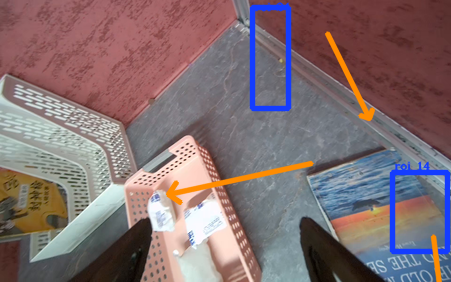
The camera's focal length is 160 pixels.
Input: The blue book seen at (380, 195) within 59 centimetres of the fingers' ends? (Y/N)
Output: Y
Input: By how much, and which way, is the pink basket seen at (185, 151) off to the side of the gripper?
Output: left 9.2 centimetres
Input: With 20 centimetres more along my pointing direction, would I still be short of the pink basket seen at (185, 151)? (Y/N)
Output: Y
